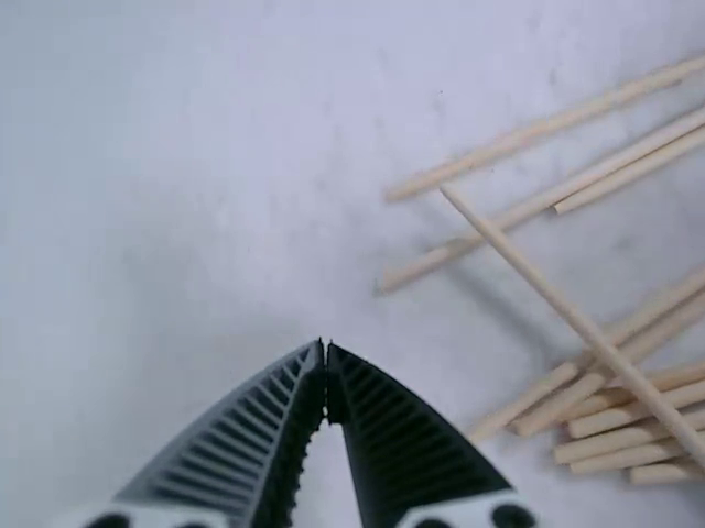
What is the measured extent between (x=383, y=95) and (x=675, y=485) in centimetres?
16.6

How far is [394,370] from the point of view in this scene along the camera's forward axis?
0.176 metres

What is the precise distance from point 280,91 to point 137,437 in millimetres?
154

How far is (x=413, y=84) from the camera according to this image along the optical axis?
19.7cm

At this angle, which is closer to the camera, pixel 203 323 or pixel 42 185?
pixel 203 323

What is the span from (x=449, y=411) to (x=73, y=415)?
0.156m

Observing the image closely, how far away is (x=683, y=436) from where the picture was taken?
148 mm

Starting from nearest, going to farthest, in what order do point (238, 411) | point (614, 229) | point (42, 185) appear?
point (238, 411)
point (614, 229)
point (42, 185)

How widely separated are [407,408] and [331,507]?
9.0 cm

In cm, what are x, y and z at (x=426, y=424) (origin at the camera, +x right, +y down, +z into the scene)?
(1.4, 3.1, 9.7)

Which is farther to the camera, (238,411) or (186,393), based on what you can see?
(186,393)

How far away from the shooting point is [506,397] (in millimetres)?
163

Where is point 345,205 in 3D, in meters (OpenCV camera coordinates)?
(-0.003, -0.024, 0.195)

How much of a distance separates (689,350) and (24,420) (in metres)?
0.256

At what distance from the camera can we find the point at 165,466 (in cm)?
8.5

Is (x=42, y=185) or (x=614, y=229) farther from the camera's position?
(x=42, y=185)

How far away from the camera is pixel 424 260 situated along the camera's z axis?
0.591 ft

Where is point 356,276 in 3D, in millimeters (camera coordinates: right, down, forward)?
(1, 4, 188)

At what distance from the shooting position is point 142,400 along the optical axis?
0.201m

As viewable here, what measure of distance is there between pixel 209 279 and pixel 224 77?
0.093m

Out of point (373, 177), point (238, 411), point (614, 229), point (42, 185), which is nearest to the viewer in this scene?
point (238, 411)

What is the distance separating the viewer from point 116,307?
21.4cm

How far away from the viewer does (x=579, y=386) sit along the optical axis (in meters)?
0.158
